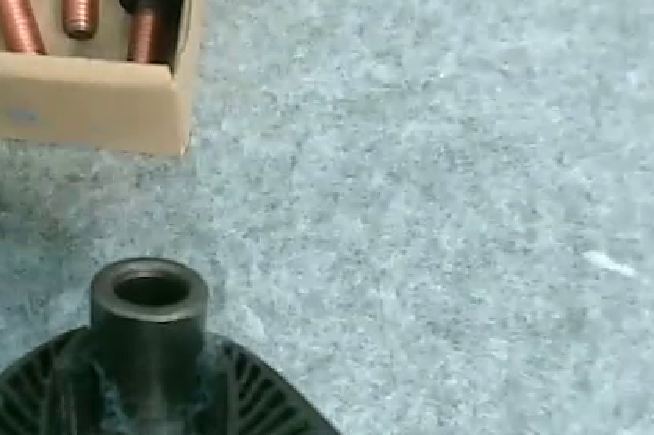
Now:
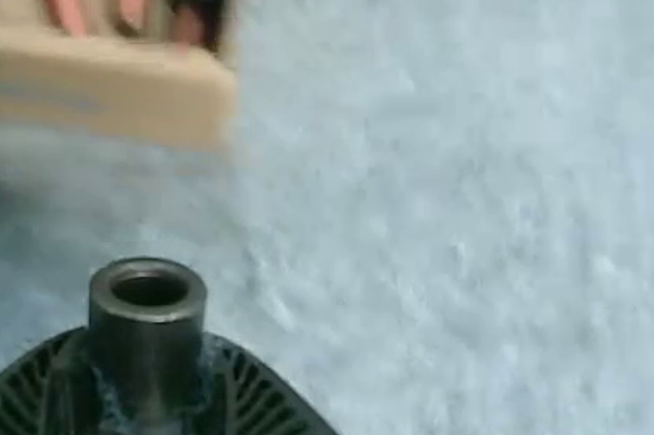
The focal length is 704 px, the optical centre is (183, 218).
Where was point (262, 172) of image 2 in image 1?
[227, 174]
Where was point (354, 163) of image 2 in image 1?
[325, 158]
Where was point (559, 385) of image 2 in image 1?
[554, 384]
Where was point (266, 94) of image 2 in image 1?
[227, 89]
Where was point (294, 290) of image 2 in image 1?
[268, 299]
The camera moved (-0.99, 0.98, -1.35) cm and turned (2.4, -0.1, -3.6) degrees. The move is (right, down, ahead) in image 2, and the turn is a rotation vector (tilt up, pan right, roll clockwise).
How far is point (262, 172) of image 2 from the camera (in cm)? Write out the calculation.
Same point in image 1: (227, 174)
Lens distortion: small
Corrected for the turn = (227, 174) rotated by (-2.4, 0.1, 3.6) degrees = (230, 206)
Parallax in y = 206 - 172 = 34 px
Pixels from centre = 206 - 218 = -12 px
Depth = (focal length * move down - pixels from centre * move ahead) / parallax = (704 * 0.98 - (-12) * (-1.35)) / 34 = (689.92 - 16.2) / 34 = 673.72 / 34 = 19.8 cm
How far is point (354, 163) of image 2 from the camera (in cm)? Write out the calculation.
Same point in image 1: (325, 158)
Lens distortion: small
Corrected for the turn = (325, 158) rotated by (-2.4, 0.1, 3.6) degrees = (328, 197)
Parallax in y = 197 - 163 = 34 px
Pixels from centre = 197 - 218 = -21 px
Depth = (focal length * move down - pixels from centre * move ahead) / parallax = (704 * 0.98 - (-21) * (-1.35)) / 34 = (689.92 - 28.35) / 34 = 661.57 / 34 = 19.5 cm
